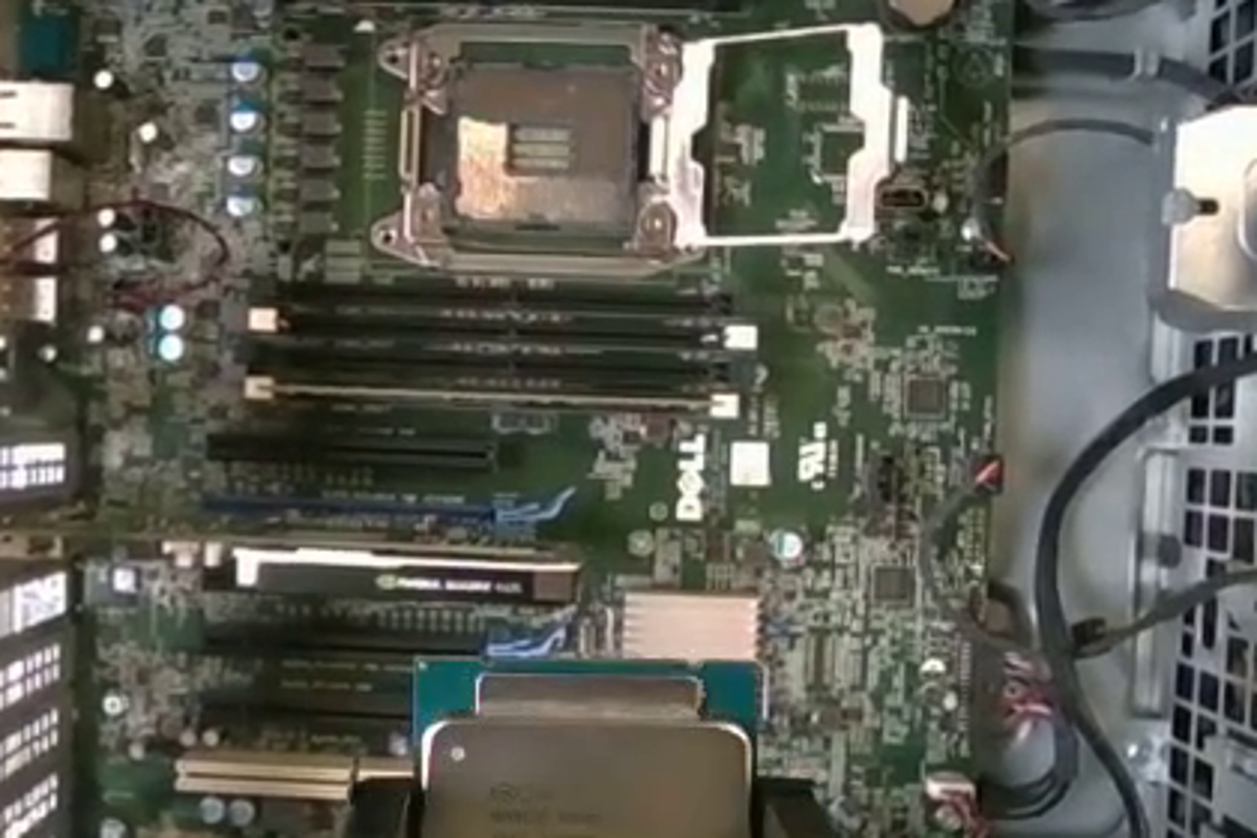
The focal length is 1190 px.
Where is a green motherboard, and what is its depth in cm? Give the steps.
Position in the image: (534, 303)
Edge pixels: (73, 362), (995, 362)
Size in pixels = 995 - 73 = 922 px
Physical size ~ 28.8 cm
Distance from the camera = focal length * physical size / size in pixels = 1190 * 28.8 / 922 = 37.2 cm
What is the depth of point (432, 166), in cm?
36.6
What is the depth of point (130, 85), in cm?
36.9
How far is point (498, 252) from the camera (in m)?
0.37
